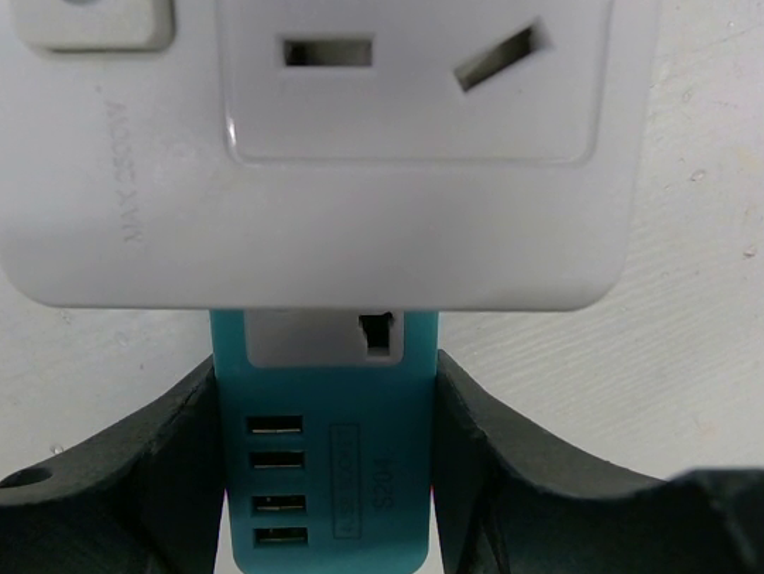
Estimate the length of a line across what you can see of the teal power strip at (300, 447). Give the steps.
Actual span ≈ 4.5 cm
Edges: (225, 447), (430, 448)
Span in pixels = √((430 - 225)² + (448 - 447)²) = 205 px
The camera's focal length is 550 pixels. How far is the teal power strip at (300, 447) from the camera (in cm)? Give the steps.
Depth = focal length × actual span / span in pixels = 550 × 4.5 / 205 = 12.1 cm
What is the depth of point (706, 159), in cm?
16.5
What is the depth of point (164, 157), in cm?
7.3
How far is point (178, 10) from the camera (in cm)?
6.8
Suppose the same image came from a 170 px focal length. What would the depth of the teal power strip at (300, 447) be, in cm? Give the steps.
Depth = focal length × actual span / span in pixels = 170 × 4.5 / 205 = 3.7 cm
